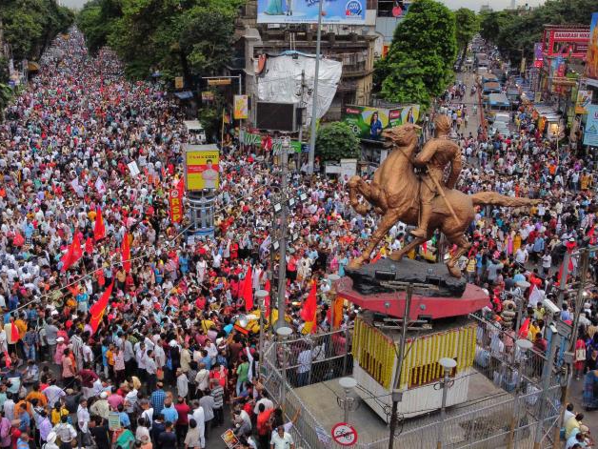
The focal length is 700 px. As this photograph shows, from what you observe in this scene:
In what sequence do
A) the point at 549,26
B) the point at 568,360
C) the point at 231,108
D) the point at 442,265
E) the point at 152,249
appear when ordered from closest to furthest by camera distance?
the point at 568,360 < the point at 442,265 < the point at 152,249 < the point at 231,108 < the point at 549,26

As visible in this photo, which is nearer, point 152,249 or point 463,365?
point 463,365

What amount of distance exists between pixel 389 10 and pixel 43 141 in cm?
4047

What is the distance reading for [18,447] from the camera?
10561mm

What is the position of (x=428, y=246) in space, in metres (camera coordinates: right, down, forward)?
(4.01, 0.68, 21.85)

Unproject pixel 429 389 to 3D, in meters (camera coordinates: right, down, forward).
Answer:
(2.33, 2.94, 12.62)

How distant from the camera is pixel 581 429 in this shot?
11731 mm

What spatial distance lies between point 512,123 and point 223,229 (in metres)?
38.5

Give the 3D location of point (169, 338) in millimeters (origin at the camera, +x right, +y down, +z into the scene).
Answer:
(-2648, 2345, 14240)

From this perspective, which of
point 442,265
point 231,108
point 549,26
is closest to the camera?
point 442,265

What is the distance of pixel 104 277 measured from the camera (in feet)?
59.9

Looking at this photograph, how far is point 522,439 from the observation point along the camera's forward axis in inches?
495

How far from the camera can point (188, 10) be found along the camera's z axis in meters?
49.1

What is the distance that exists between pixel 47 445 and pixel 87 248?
9.64 meters

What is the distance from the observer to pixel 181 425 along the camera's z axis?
488 inches

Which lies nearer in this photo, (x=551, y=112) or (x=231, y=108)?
(x=231, y=108)

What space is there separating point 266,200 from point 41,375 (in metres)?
13.5

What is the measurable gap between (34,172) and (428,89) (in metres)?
26.3

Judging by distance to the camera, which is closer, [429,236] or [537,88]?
[429,236]

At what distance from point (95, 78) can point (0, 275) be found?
179 feet

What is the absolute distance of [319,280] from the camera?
746 inches

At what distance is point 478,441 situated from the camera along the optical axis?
1204 centimetres

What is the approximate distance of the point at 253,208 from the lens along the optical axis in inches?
979
